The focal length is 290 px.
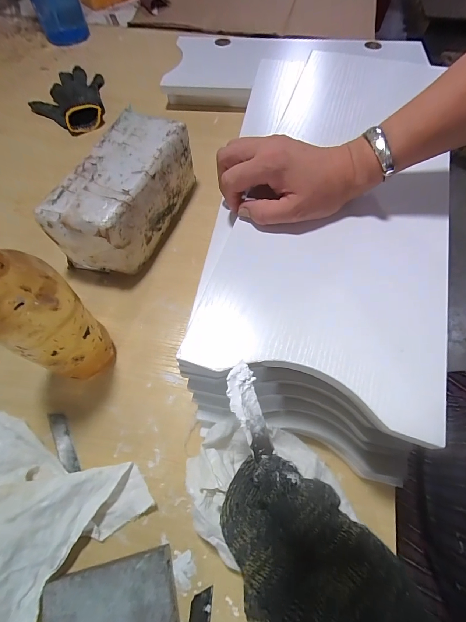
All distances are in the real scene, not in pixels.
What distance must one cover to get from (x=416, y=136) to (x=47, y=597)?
0.466m

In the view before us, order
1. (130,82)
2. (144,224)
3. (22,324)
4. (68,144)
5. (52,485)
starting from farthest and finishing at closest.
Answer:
(130,82) > (68,144) > (144,224) > (52,485) > (22,324)

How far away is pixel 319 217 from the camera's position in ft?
0.880

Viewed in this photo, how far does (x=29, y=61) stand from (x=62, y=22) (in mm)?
135

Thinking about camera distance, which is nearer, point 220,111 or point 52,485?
point 52,485

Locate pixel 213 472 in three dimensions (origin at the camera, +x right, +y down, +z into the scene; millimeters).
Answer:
(-17, 136, 243)

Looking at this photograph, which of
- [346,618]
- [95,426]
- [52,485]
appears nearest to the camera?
[346,618]

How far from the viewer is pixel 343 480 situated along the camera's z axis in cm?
28.6

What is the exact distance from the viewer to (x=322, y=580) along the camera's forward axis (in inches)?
5.44

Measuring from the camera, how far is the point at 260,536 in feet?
0.502

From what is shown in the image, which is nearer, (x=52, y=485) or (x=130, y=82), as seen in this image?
(x=52, y=485)

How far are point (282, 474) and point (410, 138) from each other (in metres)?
0.263

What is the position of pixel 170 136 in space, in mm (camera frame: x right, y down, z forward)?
(-81, -228, 379)

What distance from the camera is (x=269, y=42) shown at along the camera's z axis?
649 mm

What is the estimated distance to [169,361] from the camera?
0.343 meters

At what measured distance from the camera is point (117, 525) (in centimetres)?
26.9

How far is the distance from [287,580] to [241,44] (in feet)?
2.783

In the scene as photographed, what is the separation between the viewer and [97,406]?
0.319m

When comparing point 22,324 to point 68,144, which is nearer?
point 22,324

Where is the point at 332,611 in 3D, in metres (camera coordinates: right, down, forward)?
(0.045, 0.136, 0.131)

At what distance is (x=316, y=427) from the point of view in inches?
10.83

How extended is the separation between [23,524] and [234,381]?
0.732 ft

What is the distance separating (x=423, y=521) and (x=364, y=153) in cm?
41.2
